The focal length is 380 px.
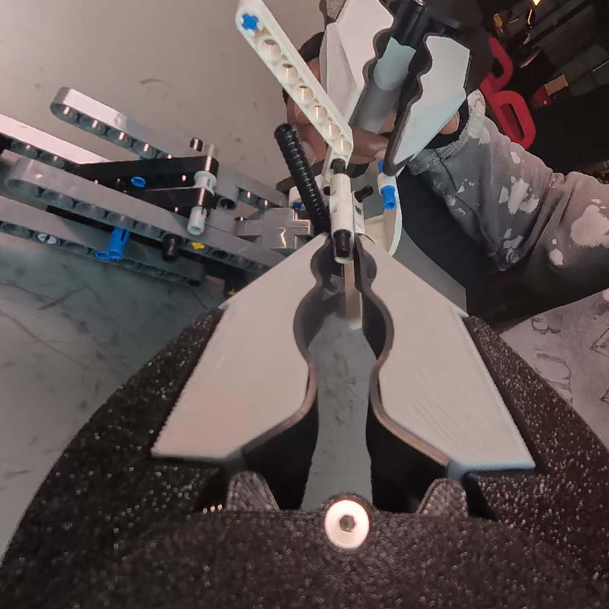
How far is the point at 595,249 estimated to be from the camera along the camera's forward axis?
13.21 inches

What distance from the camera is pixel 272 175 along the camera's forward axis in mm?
247

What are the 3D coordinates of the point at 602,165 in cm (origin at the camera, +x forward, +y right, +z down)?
(87.4, 76.4, -35.5)

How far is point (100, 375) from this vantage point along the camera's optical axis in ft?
0.466

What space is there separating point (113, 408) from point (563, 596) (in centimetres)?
7.5

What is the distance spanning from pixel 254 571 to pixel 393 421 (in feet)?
0.104

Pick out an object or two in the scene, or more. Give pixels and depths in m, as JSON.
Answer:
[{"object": "chassis", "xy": [85, 187], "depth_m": 0.120}, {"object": "white beam", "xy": [297, 78], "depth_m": 0.110}]

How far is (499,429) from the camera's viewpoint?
0.220ft

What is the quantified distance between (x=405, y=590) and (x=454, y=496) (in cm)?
1.6

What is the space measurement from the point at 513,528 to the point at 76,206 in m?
0.135

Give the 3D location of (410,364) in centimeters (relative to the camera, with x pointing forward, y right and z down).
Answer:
(8.1, 2.3, 1.3)

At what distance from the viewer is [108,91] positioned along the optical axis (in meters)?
0.185

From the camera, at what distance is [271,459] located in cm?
7.1

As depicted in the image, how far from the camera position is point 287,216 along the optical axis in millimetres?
151

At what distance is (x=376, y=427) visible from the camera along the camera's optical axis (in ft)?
0.239
